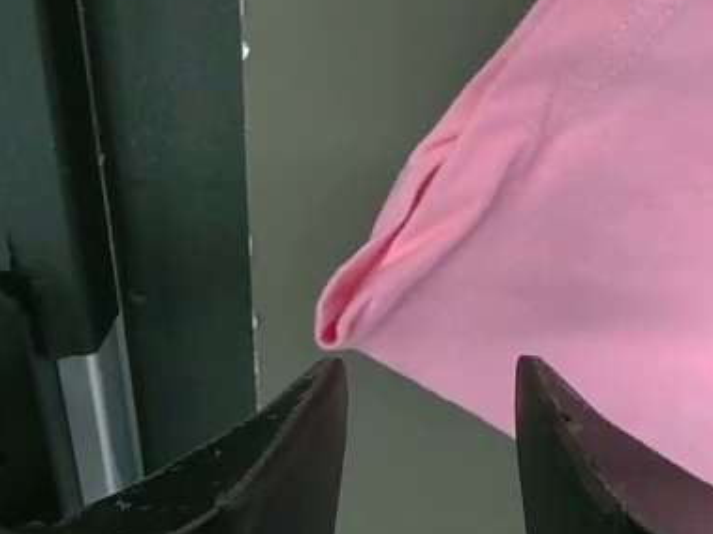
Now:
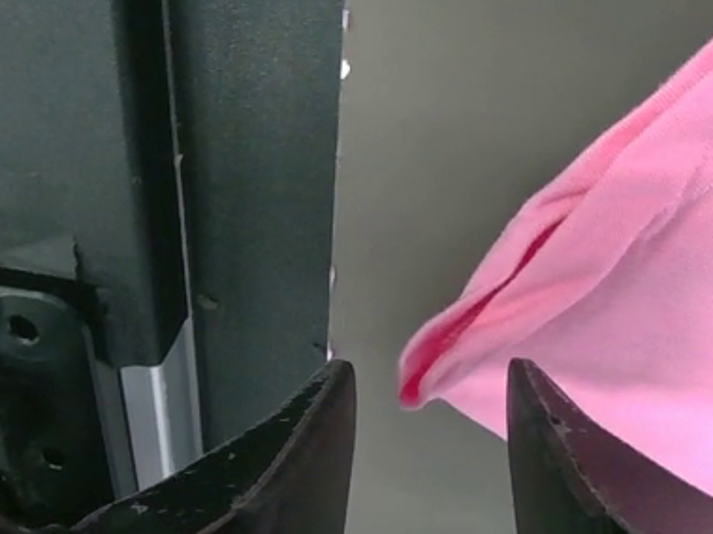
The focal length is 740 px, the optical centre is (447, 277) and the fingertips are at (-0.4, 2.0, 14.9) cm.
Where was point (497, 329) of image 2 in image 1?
[400, 268]
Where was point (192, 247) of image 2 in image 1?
[119, 242]
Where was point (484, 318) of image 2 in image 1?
[389, 258]
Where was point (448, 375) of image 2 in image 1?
[361, 313]
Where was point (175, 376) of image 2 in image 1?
[110, 366]
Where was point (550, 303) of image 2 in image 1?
[442, 239]
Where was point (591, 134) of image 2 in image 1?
[457, 87]
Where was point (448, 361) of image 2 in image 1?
[361, 301]
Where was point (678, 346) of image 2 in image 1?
[555, 270]
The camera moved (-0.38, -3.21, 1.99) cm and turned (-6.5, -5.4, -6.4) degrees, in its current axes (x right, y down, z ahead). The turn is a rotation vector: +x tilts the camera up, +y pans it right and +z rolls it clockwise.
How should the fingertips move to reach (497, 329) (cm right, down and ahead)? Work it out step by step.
Same point in image 1: (400, 268)
Lens distortion: small
With the camera's turn undone = (400, 268) rotated by (6.5, 5.4, 6.4) degrees = (476, 182)
Parallax in y = 182 − 329 = -147 px
Pixels from centre = 182 − 277 = -95 px
Depth = (focal length × move down − pixels from centre × move ahead) / parallax = (740 × (-3.21) − (-95) × 1.99) / (-147) = (-2375.4 − (-189.05)) / (-147) = -2186.35 / (-147) = 14.9 cm
Right of the camera = (x − centre x) × depth / focal length = (497 − 447) × 14.9 / 740 = 1.0 cm
Down from the camera = (y − centre y) × depth / focal length = (329 − 277) × 14.9 / 740 = 1.0 cm
Offset = (right, down, depth) − fingertips = (1.0, 1.0, 14.9) − (-0.4, 2.0, 14.9) = (1.4, -1.0, 0.0) cm
Would the fingertips close on that exact spot? maybe
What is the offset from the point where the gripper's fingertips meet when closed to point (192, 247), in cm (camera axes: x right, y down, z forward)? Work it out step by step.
Same point in image 1: (119, 242)
Lens distortion: small
With the camera's turn undone = (119, 242) rotated by (6.5, 5.4, 6.4) degrees = (206, 128)
Parallax in y = 128 − 247 = -119 px
Pixels from centre = 128 − 277 = -149 px
Depth = (focal length × move down − pixels from centre × move ahead) / parallax = (740 × (-3.21) − (-149) × 1.99) / (-119) = (-2375.4 − (-296.51)) / (-119) = -2078.89 / (-119) = 17.5 cm
Right of the camera = (x − centre x) × depth / focal length = (192 − 447) × 17.5 / 740 = -6.0 cm
Down from the camera = (y − centre y) × depth / focal length = (247 − 277) × 17.5 / 740 = -0.7 cm
Offset = (right, down, depth) − fingertips = (-6.0, -0.7, 17.5) − (-0.4, 2.0, 14.9) = (-5.6, -2.7, 2.6) cm
Would the fingertips close on that exact spot? no
